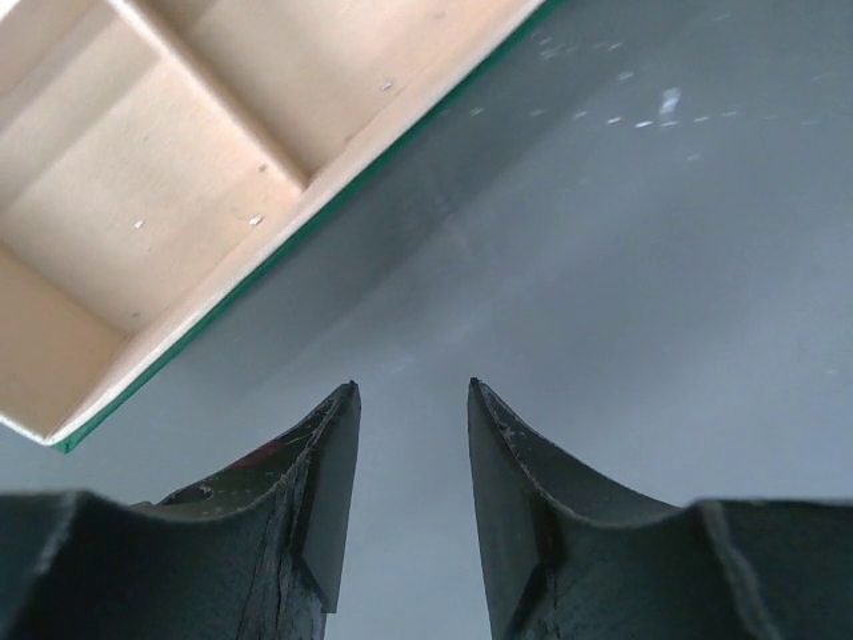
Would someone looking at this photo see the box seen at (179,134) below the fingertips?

No.

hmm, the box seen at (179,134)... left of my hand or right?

I'm going with left.

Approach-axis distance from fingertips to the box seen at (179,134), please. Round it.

0.06 m or so.

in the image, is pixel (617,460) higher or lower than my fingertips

In the image, pixel (617,460) appears lower than the fingertips.

